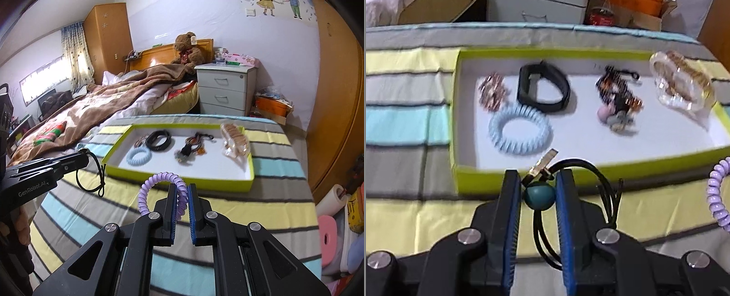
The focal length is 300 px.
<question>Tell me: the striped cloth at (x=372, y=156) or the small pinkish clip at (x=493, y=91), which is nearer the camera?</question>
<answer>In this photo, of the striped cloth at (x=372, y=156) and the small pinkish clip at (x=493, y=91), the one closer to the camera is the striped cloth.</answer>
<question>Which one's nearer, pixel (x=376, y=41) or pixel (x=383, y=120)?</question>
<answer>Measured from the camera, the closer of pixel (x=376, y=41) and pixel (x=383, y=120) is pixel (x=383, y=120).</answer>
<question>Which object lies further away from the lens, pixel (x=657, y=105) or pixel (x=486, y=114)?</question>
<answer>Of the pair pixel (x=657, y=105) and pixel (x=486, y=114), the one farther out is pixel (x=657, y=105).</answer>
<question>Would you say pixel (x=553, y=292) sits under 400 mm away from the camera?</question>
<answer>yes</answer>
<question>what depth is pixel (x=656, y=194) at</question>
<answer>The camera is separated from pixel (x=656, y=194) by 247 mm.</answer>
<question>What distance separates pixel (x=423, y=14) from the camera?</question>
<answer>The camera sees pixel (x=423, y=14) at a depth of 716 mm.</answer>
